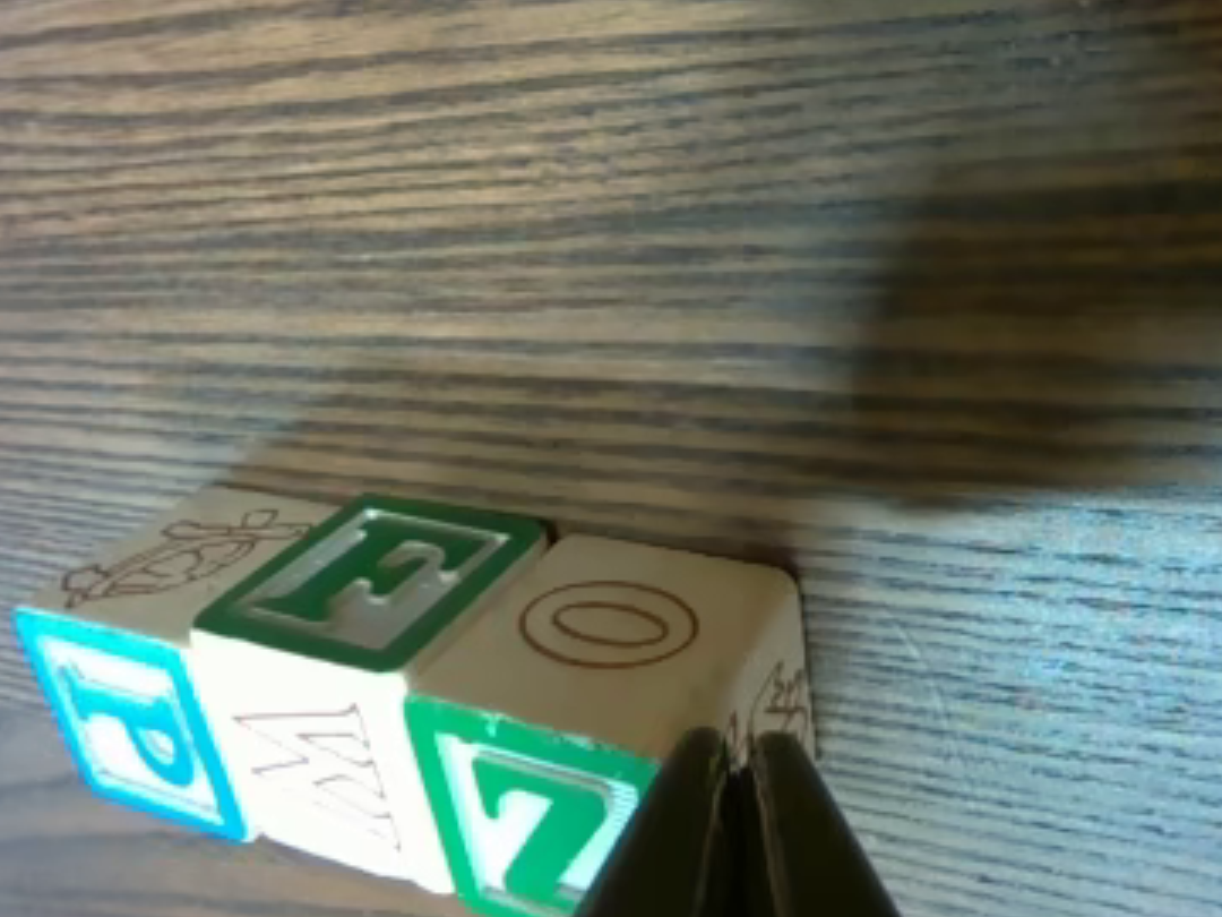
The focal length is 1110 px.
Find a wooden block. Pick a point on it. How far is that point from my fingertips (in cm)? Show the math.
Where the fingertips would meet: at (730, 790), depth ~ 9.5 cm
Wooden block: at (106, 626), depth ~ 12.1 cm
Ahead = object depth - fingertip depth = 12.1 - 9.5 = 2.6 cm
Right of the fingertips ~ -6.9 cm
Down from the fingertips ~ -0.8 cm
Distance = sqrt(ahead**2 + right**2 + down**2) = sqrt(2.6**2 + (-6.9)**2 + (-0.8)**2) = 7.4 cm
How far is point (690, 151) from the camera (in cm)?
10.3
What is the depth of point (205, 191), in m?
0.130
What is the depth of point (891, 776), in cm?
12.5
